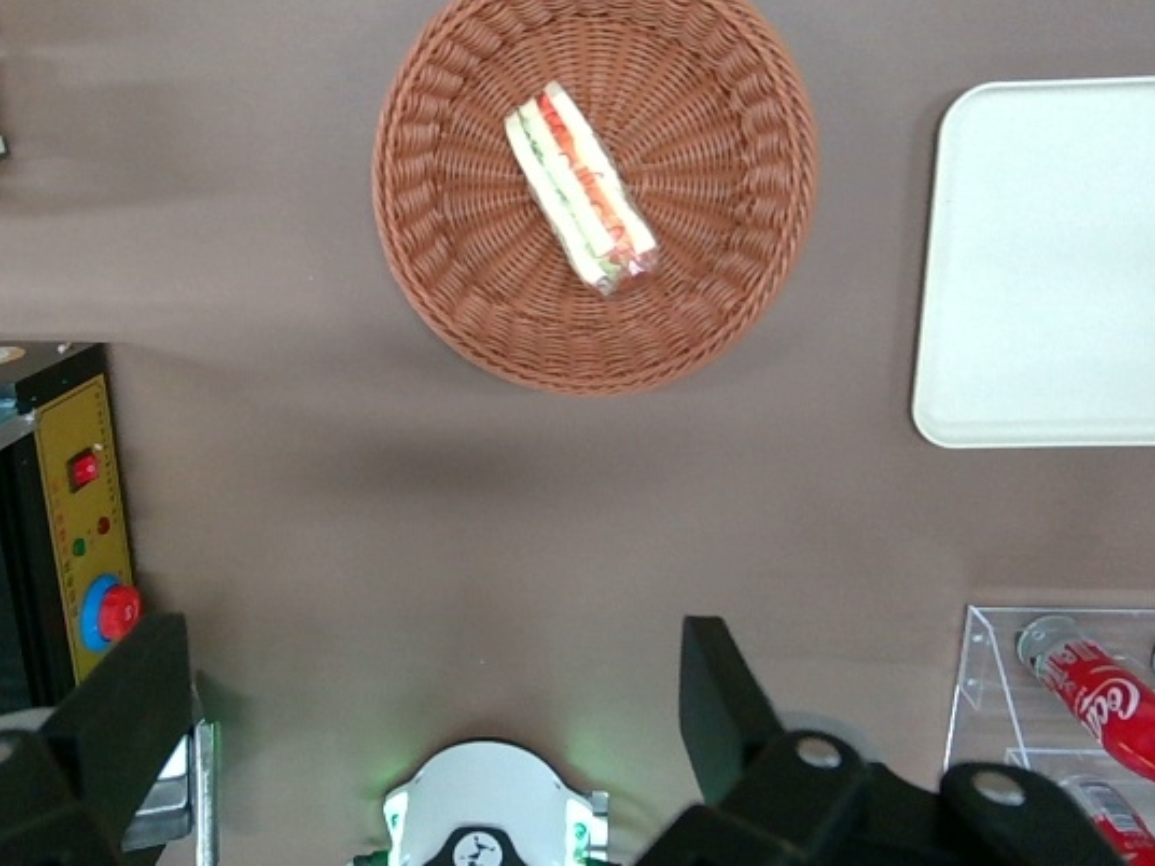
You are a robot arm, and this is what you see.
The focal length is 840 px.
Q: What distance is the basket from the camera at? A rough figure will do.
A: Maybe 61 cm.
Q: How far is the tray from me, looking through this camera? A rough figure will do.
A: The camera is 60 cm from the tray.
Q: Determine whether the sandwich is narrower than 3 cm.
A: No.
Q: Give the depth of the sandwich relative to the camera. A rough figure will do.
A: I'd estimate 52 cm.
